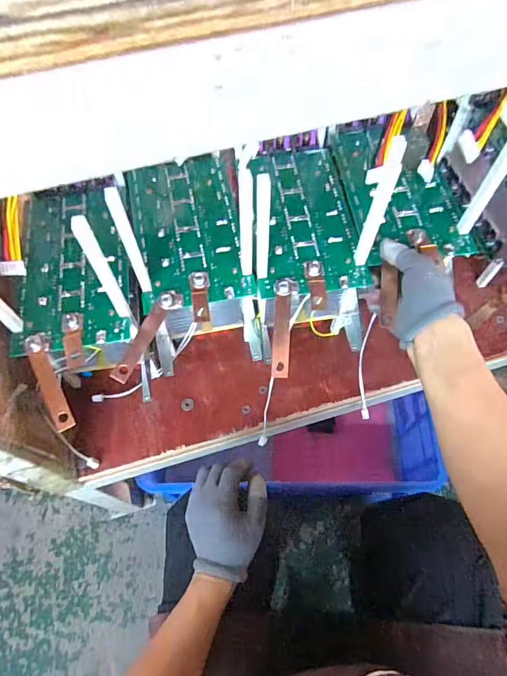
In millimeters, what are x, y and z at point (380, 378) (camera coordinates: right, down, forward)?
(178, 58, 564)

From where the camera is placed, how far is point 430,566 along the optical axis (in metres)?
0.486

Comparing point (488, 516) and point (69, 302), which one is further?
point (69, 302)

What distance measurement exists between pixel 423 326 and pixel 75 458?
45.4 cm

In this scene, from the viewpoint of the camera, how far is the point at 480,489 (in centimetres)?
34.0

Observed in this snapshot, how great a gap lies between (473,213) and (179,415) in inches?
17.50

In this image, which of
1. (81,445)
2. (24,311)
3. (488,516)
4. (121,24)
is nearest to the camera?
(121,24)

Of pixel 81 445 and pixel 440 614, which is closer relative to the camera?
pixel 440 614

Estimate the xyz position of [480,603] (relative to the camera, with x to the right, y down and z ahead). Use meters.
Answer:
(0.257, 0.301, 0.429)

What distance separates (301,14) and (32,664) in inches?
44.43

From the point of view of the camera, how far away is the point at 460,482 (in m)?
0.358

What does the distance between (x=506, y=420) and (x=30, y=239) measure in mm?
548

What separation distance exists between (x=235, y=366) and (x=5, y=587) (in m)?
0.781

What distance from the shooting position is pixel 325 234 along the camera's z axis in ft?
1.657

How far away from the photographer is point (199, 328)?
56.1 cm

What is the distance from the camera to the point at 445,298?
40.8 centimetres

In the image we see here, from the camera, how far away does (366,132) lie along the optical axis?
601mm

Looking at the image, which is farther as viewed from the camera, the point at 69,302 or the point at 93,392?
the point at 93,392

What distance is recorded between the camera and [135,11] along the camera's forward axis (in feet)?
0.443

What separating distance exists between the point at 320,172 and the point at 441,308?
26.2cm

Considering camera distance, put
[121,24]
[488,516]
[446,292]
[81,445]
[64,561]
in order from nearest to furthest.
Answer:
[121,24]
[488,516]
[446,292]
[81,445]
[64,561]

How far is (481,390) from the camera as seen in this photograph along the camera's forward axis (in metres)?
0.365

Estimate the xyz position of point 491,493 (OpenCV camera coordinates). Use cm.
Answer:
(20.1, 13.2, 33.0)
